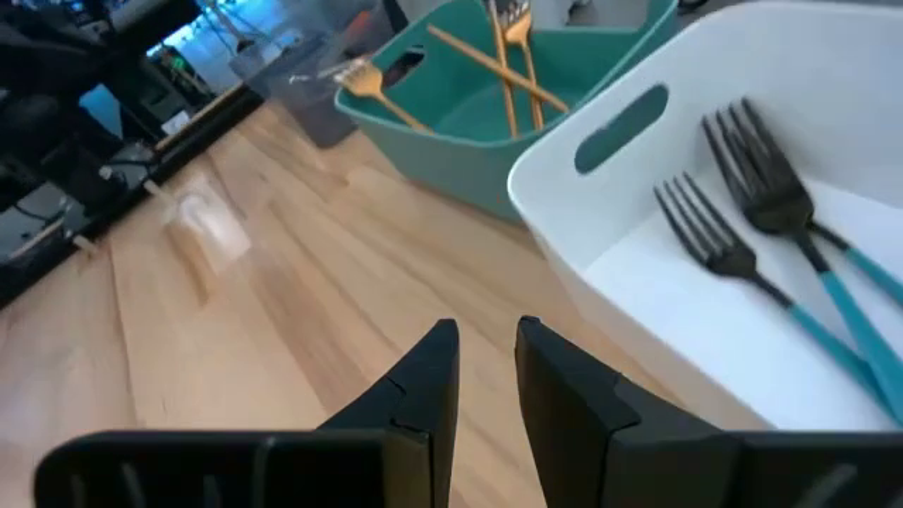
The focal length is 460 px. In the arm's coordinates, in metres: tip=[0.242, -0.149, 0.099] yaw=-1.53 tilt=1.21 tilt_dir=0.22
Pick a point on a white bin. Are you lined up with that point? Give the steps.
White bin: at (807, 57)
Going straight down, the gripper lands at: (587, 483)
Gap right in the picture ≈ 0.130 m
Gap up in the picture ≈ 0.118 m
Picture right, in the arm's axes = (cos(yaw), sin(yaw)) = (cos(-1.53), sin(-1.53)) = (0.041, -0.999)
Picture up, in the arm's axes = (-sin(yaw), cos(yaw)) = (0.999, 0.041)
Move = gap right × picture right + gap up × picture up = 0.130 × (0.041, -0.999) + 0.118 × (0.999, 0.041) = (0.123, -0.125) m
New position = tip + move = (0.242, -0.149) + (0.123, -0.125) = (0.365, -0.274) m
Distance to move = √(0.123² + (-0.125)²) = 0.175 m
Lined up (within 0.02 m)? 0.175 ≥ 0.02, so no
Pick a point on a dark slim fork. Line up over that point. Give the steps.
Dark slim fork: at (766, 188)
Going straight down, the gripper lands at: (587, 483)
Gap right in the picture ≈ 0.109 m
Gap up in the picture ≈ 0.104 m
Picture right, in the arm's axes = (cos(yaw), sin(yaw)) = (cos(-1.53), sin(-1.53)) = (0.041, -0.999)
Picture up, in the arm's axes = (-sin(yaw), cos(yaw)) = (0.999, 0.041)
Move = gap right × picture right + gap up × picture up = 0.109 × (0.041, -0.999) + 0.104 × (0.999, 0.041) = (0.108, -0.105) m
New position = tip + move = (0.242, -0.149) + (0.108, -0.105) = (0.350, -0.254) m
Distance to move = √(0.108² + (-0.105)²) = 0.151 m
Lined up before the move (within 0.02 m)? 0.151 ≥ 0.02, so no
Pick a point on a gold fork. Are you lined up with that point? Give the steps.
Gold fork: at (359, 78)
Going straight down, the gripper lands at: (587, 483)
Gap right in the picture ≈ -0.088 m
Gap up in the picture ≈ 0.263 m
Picture right, in the arm's axes = (cos(yaw), sin(yaw)) = (cos(-1.53), sin(-1.53)) = (0.041, -0.999)
Picture up, in the arm's axes = (-sin(yaw), cos(yaw)) = (0.999, 0.041)
Move = gap right × picture right + gap up × picture up = -0.088 × (0.041, -0.999) + 0.263 × (0.999, 0.041) = (0.259, 0.099) m
New position = tip + move = (0.242, -0.149) + (0.259, 0.099) = (0.501, -0.050) m
Distance to move = √(0.259² + 0.099²) = 0.277 m
Lined up (within 0.02 m)? 0.277 ≥ 0.02, so no
